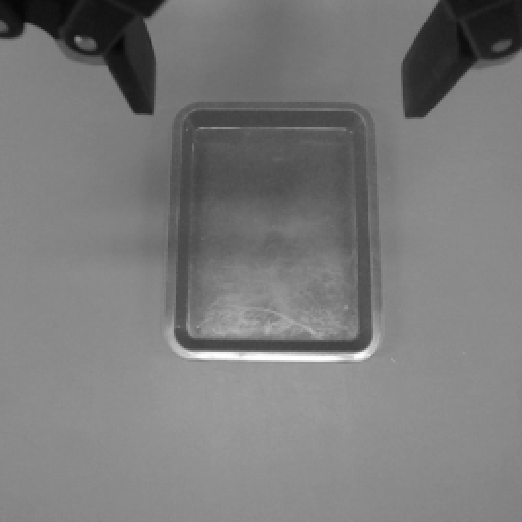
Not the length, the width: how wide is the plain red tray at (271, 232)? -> It's about 0.265 m across.
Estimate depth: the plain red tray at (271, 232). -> About 0.552 m from the camera.
